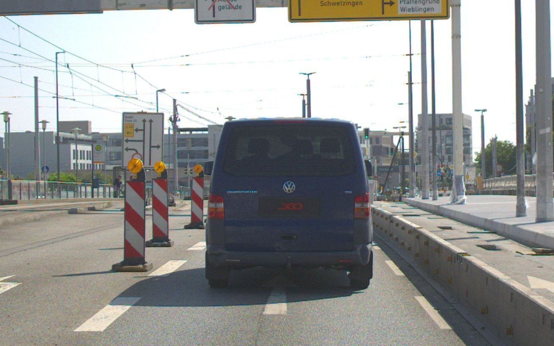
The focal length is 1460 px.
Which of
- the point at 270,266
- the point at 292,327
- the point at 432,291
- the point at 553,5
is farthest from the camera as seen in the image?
the point at 553,5

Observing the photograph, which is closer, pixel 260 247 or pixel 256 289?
pixel 260 247

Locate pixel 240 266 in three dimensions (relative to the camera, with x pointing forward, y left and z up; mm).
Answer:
(15397, 380, -983)

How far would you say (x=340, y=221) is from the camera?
607 inches

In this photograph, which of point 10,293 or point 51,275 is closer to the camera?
point 10,293

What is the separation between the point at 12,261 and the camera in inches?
825

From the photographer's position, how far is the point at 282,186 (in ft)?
50.5

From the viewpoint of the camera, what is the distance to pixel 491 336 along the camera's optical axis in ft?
39.7

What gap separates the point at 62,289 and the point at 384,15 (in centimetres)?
3723

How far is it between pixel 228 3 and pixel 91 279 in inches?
1404

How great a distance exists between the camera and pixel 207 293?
52.5 feet

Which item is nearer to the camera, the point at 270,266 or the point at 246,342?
the point at 246,342

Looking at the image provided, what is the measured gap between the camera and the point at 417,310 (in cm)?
1438

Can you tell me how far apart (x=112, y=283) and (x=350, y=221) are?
10.9ft

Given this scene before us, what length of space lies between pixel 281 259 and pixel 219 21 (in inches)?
1502

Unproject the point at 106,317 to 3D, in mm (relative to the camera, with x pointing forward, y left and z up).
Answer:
(13647, 1590, -1334)

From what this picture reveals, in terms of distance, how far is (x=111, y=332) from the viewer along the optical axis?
40.8 ft

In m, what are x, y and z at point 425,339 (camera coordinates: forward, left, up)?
(11.97, -1.22, -1.36)

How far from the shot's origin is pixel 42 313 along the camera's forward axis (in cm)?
1391

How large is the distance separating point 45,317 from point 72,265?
22.0 feet

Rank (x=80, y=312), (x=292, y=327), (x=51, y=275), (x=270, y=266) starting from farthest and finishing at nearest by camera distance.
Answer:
(x=51, y=275) > (x=270, y=266) > (x=80, y=312) > (x=292, y=327)

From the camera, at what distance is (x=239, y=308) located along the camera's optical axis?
47.2 ft

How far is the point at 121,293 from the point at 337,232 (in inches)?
99.6
